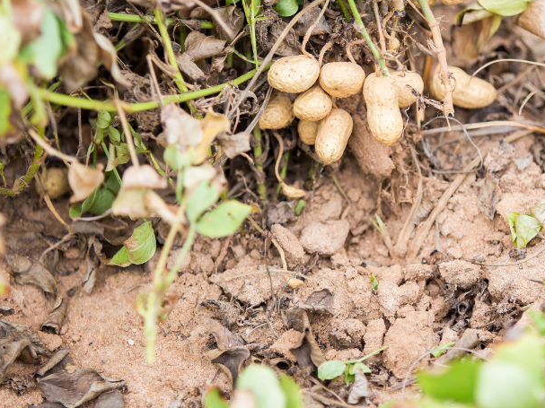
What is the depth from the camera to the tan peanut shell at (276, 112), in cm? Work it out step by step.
Opposite edges: (275, 92), (275, 129)
Physical span across the line of sight ≈ 1.9 cm
Span in pixels = 129 - 92 = 37 px
Focal length ≈ 2070 px
Distance from the camera = focal length * physical span / span in pixels = 2070 * 1.9 / 37 = 106.3 cm
